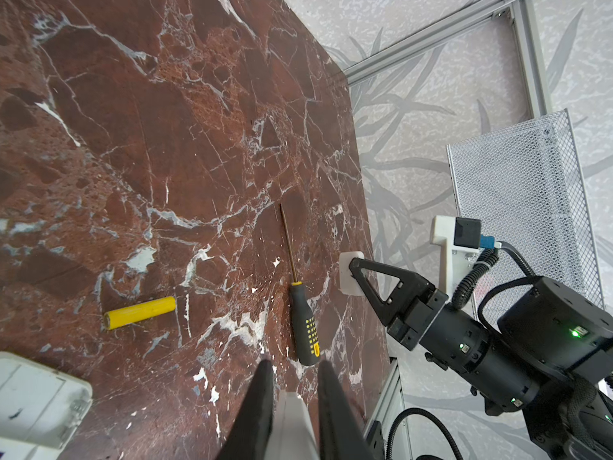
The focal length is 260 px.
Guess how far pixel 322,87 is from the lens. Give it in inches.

20.5 inches

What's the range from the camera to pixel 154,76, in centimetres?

20.8 centimetres

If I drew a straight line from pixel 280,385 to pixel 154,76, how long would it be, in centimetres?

30.9 centimetres

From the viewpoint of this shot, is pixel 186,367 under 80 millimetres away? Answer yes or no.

No

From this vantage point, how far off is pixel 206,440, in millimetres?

204 millimetres

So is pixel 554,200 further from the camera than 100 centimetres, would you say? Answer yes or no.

No

